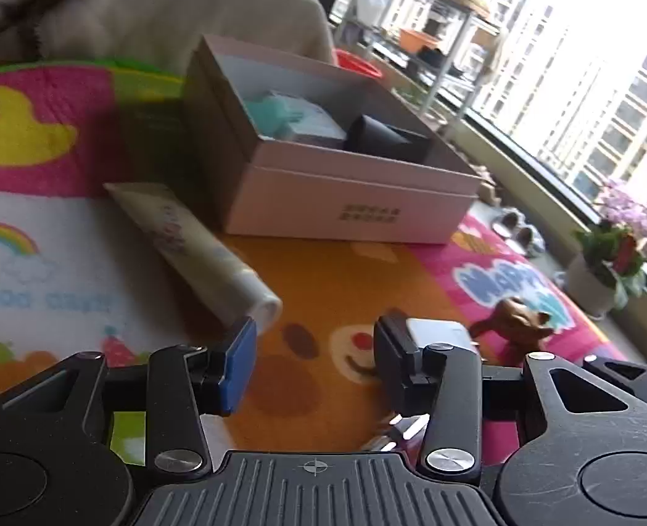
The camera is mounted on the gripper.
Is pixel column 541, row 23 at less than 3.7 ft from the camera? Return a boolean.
False
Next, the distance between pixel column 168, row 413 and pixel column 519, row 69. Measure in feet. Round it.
9 ft.
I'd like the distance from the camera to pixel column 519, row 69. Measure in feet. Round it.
7 ft.
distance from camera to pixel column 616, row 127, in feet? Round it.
6 ft.
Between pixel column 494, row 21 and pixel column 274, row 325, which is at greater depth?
Pixel column 494, row 21.
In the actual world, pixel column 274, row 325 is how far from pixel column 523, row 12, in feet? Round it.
9 ft.
